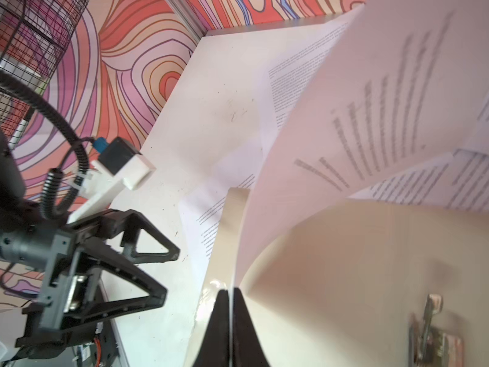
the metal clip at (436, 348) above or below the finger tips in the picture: below
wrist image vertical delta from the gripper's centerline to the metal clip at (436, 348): down: 4.7 inches
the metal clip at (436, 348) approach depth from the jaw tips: 1.5 inches
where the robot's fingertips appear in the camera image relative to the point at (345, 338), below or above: above
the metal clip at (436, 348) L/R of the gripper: right
